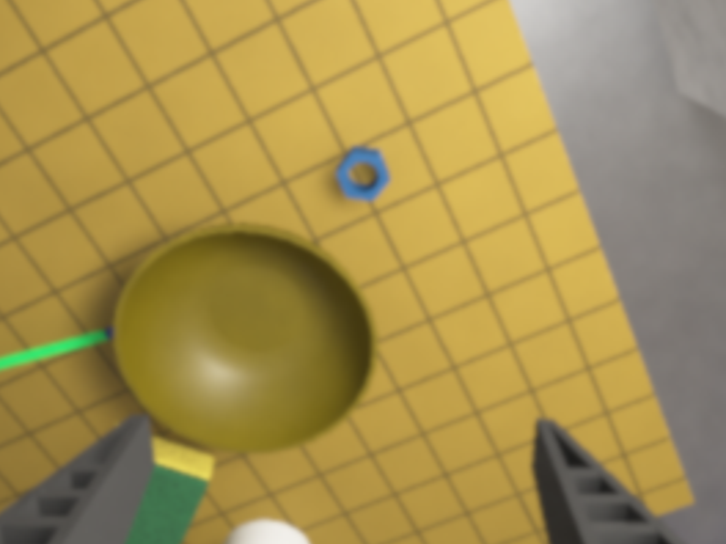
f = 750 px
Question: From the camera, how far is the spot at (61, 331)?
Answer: I'd estimate 0.463 meters.

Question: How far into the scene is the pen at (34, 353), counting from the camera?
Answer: Around 0.462 meters.

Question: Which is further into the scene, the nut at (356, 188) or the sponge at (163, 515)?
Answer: The more distant is the sponge.

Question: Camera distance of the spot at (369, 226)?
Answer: Maybe 0.436 meters.

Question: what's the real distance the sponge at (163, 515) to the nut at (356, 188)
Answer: Roughly 0.250 meters in a straight line.

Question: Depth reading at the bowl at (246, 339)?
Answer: Around 0.462 meters.

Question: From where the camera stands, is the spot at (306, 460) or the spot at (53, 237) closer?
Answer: The spot at (53, 237) is closer to the camera.

